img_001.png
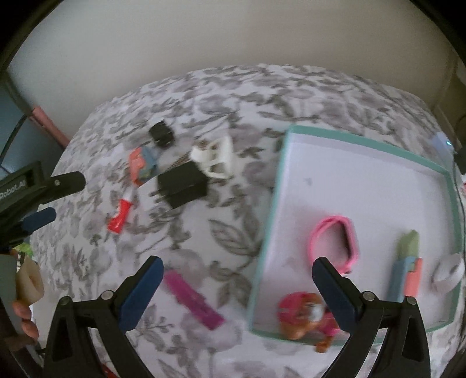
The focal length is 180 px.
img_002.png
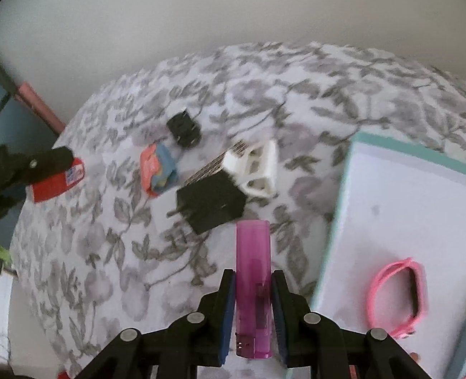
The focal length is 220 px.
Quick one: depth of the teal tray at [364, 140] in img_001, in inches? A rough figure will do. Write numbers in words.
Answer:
seven inches
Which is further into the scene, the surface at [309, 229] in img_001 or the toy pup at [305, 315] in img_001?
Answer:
the surface at [309, 229] in img_001
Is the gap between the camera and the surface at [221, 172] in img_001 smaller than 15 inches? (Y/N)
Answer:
Y
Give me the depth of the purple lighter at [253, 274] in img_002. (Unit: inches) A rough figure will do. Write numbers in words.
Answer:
four inches
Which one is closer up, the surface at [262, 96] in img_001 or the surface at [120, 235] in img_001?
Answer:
the surface at [120, 235] in img_001
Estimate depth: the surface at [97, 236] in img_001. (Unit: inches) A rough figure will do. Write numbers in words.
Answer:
nine inches
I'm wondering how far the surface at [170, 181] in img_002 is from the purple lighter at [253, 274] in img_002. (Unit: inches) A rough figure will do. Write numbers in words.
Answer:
seven inches
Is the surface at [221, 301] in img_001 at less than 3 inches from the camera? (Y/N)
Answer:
N
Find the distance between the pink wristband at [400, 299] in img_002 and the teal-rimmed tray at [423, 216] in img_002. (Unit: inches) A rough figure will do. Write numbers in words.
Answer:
three inches
